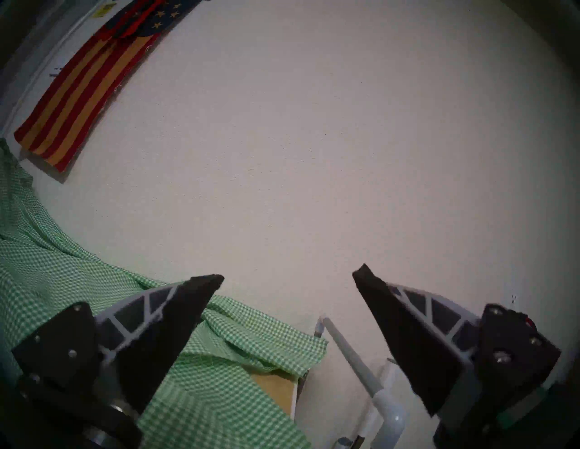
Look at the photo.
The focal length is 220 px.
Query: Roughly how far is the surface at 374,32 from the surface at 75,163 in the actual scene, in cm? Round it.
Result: 86 cm
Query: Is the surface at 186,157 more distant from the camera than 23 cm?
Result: Yes
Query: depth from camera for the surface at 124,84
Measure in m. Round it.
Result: 0.51 m
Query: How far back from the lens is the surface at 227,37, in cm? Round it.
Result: 53 cm
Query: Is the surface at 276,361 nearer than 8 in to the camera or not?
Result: No
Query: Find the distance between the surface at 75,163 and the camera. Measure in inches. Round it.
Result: 18 in
